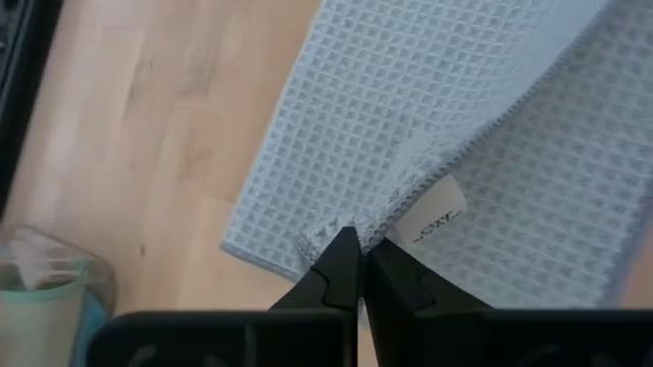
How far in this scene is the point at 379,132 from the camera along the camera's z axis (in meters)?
0.18

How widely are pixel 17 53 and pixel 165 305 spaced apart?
0.26 meters

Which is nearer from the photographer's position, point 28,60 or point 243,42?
point 243,42

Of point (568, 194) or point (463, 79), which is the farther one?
point (463, 79)

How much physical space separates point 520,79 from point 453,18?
0.05m

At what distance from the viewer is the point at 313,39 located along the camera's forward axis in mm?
201

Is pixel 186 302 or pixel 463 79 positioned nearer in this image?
pixel 463 79

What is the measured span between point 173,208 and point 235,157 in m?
0.06

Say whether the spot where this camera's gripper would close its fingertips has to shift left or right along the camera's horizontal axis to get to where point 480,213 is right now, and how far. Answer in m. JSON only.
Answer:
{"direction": "right", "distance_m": 0.061}

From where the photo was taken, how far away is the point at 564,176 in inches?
5.77

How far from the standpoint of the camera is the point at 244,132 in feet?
0.69

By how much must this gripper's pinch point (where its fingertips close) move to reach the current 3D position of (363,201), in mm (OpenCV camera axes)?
(8, -11, 66)

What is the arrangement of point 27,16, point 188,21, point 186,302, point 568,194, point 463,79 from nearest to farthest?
1. point 568,194
2. point 463,79
3. point 186,302
4. point 188,21
5. point 27,16

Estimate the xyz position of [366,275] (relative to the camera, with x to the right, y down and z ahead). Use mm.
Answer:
(10, 25, 91)

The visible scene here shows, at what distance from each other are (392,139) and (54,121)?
288 millimetres

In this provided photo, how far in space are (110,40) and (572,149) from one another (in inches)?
12.94

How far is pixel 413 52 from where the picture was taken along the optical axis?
0.18m

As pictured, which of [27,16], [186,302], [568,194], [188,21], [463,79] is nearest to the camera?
[568,194]

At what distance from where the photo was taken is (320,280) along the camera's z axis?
6.9 cm

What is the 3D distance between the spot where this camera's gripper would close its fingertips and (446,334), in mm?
64

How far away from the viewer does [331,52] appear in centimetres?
19.6

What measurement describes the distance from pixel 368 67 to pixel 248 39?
8.8 cm

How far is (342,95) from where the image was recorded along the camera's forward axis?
0.621 feet

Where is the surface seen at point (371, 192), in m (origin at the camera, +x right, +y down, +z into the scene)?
(0.023, 0.003, 0.175)

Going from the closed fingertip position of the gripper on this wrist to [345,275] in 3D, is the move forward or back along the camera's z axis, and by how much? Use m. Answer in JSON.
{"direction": "back", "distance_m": 0.038}

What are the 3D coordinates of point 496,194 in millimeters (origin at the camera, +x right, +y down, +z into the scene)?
(79, 4, 155)

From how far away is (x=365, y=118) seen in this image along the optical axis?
183 millimetres
